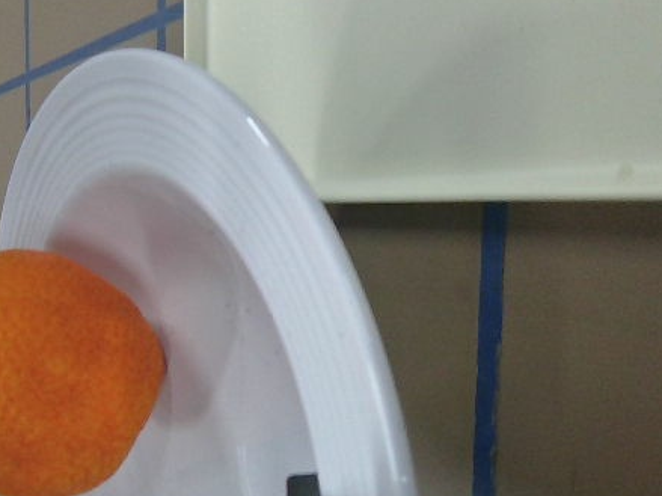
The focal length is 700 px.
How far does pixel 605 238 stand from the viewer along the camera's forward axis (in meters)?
0.222

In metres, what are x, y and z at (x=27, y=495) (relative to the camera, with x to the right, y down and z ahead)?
(-0.093, 0.076, 0.207)

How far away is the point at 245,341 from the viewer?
19.4 cm

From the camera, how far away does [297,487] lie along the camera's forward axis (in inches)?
5.45

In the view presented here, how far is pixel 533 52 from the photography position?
234 millimetres

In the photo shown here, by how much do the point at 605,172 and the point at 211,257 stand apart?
0.122 metres

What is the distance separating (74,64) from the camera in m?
0.519

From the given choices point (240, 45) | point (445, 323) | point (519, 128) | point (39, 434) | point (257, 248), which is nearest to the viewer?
point (257, 248)

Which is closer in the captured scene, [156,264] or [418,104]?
[156,264]

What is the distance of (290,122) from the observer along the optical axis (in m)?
0.328

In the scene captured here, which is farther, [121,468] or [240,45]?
[240,45]

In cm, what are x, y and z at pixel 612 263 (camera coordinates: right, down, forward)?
(8.7, 0.5, 22.0)

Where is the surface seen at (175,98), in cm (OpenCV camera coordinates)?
(-3.4, -3.2, 14.9)

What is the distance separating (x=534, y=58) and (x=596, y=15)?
0.074 ft

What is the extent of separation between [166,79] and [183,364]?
0.104 m

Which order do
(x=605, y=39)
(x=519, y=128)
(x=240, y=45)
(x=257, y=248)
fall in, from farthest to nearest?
(x=240, y=45)
(x=519, y=128)
(x=605, y=39)
(x=257, y=248)

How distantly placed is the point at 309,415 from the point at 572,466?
13.6cm

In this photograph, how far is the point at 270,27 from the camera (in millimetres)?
337

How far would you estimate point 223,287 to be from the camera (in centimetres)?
19.1

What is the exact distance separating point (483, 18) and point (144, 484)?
203 millimetres

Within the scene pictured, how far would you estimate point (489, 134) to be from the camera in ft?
0.813

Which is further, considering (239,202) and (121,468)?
(121,468)
